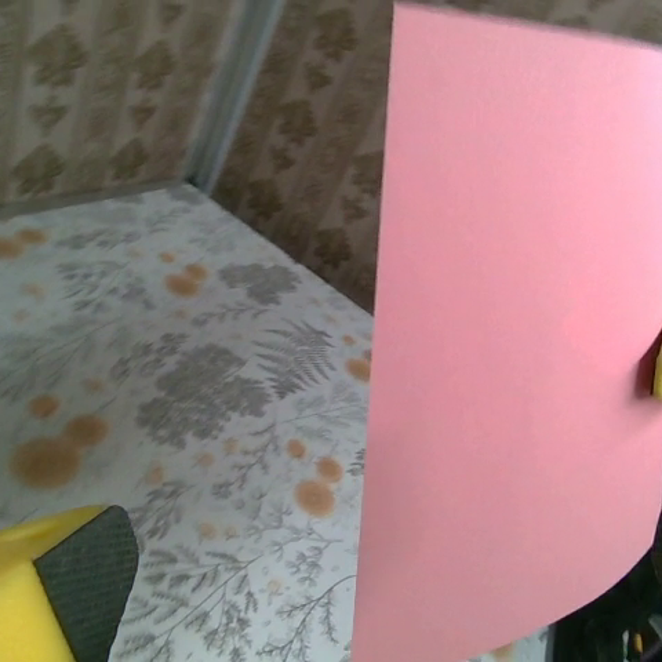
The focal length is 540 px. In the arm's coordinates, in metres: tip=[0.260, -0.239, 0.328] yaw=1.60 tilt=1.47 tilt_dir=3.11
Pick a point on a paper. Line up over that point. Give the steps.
Paper: pixel (535, 157)
Spot straight below the gripper: below the image
Gap right in the image ~ 0.014 m
Gap up in the image ~ 0.077 m
Image right, in the arm's axes = (cos(yaw), sin(yaw)) = (cos(1.60), sin(1.60)) = (-0.029, 1.000)
Image up, in the arm's axes = (-sin(yaw), cos(yaw)) = (-1.000, -0.029)
Move = gap right * image right + gap up * image up = 0.014 * (-0.029, 1.000) + 0.077 * (-1.000, -0.029) = (-0.077, 0.012) m
New position = tip + move = (0.260, -0.239) + (-0.077, 0.012) = (0.183, -0.227) m
Distance to move = sqrt((-0.077)**2 + 0.012**2) = 0.078 m
Already lined up (within 0.02 m)? 0.078 >= 0.02, so no
